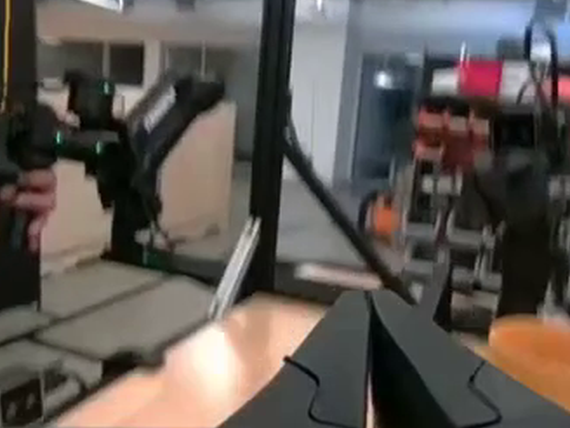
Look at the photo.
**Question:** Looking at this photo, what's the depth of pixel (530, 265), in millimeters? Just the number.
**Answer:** 656

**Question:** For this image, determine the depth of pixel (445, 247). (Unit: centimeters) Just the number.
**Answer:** 227.6

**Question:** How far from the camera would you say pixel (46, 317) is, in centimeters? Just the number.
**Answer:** 283.8

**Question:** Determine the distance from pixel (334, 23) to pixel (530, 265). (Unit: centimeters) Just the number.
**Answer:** 485.2

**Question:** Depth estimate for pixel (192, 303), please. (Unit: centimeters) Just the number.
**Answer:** 317.1

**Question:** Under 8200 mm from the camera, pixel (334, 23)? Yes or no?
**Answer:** yes

